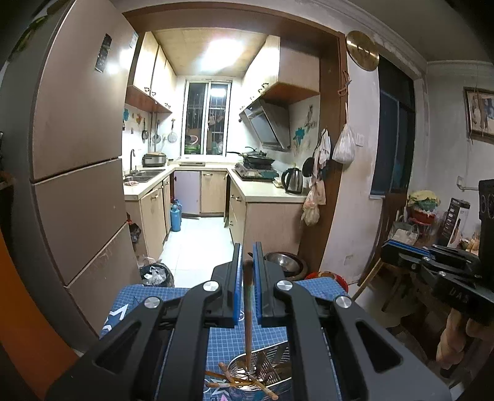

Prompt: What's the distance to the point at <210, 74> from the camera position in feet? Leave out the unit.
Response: 8.1

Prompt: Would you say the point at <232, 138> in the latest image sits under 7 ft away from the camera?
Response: no

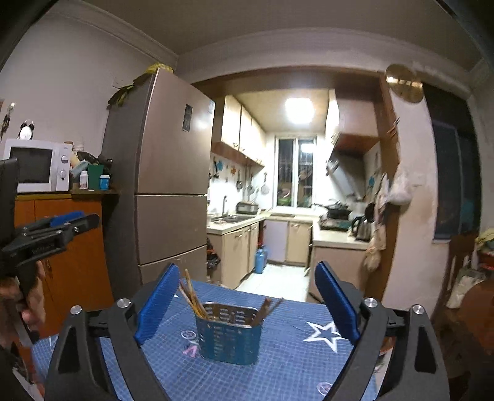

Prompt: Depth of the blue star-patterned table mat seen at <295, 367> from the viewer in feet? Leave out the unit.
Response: 1.1

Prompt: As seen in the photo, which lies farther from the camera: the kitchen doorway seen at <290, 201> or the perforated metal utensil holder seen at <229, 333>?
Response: kitchen doorway

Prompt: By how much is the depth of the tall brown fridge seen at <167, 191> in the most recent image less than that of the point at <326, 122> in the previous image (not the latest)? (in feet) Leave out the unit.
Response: 0.8

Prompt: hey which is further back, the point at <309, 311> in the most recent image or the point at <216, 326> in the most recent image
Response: point at <309, 311> in the most recent image

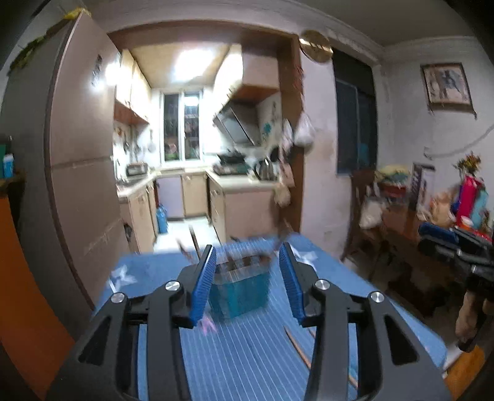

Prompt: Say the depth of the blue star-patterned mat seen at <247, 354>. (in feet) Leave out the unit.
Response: 0.9

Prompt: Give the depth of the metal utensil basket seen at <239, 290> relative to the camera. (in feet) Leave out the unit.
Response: 1.2

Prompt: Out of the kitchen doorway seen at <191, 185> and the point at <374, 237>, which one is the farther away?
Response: kitchen doorway seen at <191, 185>

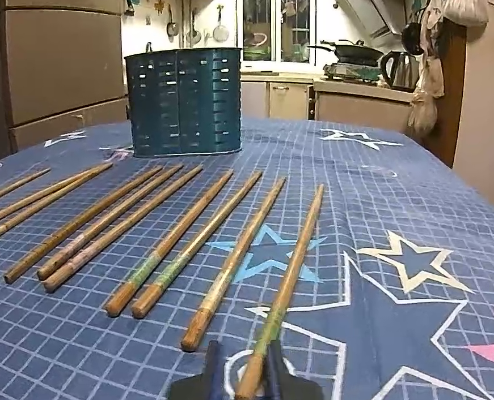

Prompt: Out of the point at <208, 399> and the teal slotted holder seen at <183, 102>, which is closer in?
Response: point at <208, 399>

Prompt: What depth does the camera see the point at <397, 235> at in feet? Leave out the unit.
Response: 0.8

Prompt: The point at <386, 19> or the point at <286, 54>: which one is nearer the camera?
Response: point at <386, 19>

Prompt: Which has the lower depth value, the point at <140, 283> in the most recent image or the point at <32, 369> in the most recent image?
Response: point at <32, 369> in the most recent image

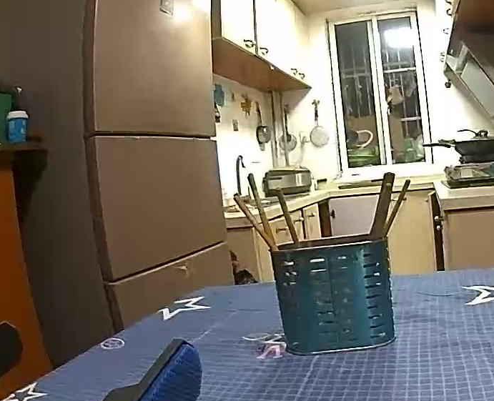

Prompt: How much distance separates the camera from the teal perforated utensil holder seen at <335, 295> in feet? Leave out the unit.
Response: 1.7

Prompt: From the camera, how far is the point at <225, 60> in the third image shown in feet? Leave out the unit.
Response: 5.9

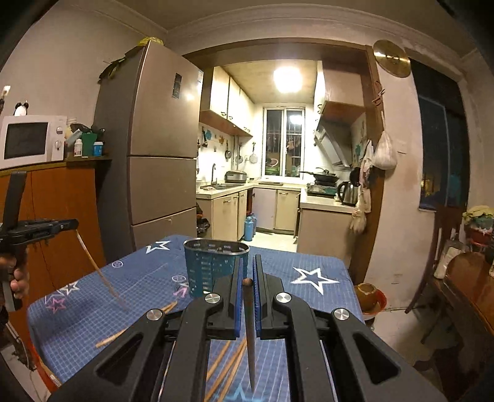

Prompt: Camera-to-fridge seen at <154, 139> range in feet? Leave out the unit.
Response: 2.9

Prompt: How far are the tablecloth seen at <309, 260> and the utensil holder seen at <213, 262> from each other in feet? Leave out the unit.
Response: 1.3

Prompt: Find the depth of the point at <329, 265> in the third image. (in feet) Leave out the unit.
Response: 1.9

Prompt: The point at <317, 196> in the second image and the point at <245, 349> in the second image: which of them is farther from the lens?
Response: point at <317, 196> in the second image

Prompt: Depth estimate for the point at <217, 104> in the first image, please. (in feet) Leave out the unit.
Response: 9.5

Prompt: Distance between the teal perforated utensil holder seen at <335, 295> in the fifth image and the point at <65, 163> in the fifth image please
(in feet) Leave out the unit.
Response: 2.7

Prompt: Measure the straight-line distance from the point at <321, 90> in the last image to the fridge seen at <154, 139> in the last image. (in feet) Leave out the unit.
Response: 5.2

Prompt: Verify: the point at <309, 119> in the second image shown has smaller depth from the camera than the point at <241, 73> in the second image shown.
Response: no

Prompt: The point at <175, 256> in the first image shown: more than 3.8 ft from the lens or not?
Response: yes

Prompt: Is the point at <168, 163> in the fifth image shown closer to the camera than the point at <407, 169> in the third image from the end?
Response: no

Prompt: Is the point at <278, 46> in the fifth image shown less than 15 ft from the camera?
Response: yes

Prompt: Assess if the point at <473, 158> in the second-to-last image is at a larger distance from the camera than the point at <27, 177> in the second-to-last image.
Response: yes

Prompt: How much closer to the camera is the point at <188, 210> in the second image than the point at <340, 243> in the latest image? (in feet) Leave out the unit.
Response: 1.2

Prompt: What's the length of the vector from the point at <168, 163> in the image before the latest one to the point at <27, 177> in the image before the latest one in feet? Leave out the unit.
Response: 1.4

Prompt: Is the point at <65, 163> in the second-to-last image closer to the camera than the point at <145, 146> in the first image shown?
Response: yes

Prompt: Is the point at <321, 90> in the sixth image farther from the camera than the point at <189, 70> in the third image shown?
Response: no

